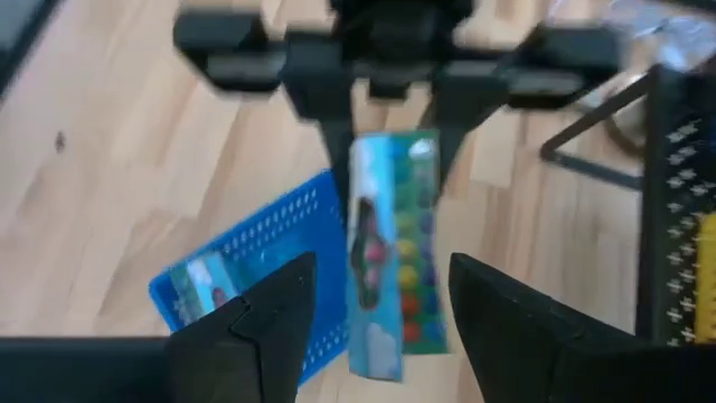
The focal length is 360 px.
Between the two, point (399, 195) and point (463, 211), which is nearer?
point (399, 195)

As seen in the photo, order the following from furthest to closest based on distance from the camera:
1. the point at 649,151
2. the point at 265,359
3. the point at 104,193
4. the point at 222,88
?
1. the point at 104,193
2. the point at 649,151
3. the point at 222,88
4. the point at 265,359

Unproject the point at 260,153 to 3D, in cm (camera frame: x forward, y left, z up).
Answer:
(33.4, 8.7, 4.6)

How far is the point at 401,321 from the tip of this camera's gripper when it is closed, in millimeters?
17

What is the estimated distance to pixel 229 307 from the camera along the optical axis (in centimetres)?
6.9

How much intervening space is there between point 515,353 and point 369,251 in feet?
0.16

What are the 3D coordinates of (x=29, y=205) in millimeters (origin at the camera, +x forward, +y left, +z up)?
(297, 269, -1)

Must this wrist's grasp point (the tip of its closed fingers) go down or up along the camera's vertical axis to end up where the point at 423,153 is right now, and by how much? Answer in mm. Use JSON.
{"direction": "up", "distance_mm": 34}

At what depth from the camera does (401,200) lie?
111 mm

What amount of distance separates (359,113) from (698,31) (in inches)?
15.73

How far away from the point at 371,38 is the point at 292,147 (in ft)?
0.67

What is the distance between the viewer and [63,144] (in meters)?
0.31

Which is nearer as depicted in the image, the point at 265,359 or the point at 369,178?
the point at 265,359

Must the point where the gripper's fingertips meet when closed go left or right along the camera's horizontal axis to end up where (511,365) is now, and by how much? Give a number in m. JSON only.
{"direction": "right", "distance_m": 0.021}

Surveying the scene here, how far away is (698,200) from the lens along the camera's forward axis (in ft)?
0.69

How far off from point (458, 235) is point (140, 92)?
0.33 meters

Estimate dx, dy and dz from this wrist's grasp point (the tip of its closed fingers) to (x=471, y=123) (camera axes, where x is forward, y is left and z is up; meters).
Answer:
(0.037, -0.037, 0.051)

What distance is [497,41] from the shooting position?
1.319ft

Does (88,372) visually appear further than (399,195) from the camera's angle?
No

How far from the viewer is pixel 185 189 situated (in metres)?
0.32

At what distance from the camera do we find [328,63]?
0.14 m

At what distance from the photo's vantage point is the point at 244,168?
0.33 metres

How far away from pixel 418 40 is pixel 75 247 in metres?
0.31

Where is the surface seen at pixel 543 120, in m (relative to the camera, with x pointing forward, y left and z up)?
(0.383, -0.201, 0.089)

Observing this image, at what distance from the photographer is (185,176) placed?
320 millimetres

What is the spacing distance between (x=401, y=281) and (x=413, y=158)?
3.8cm

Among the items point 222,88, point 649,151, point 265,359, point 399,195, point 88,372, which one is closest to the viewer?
point 88,372
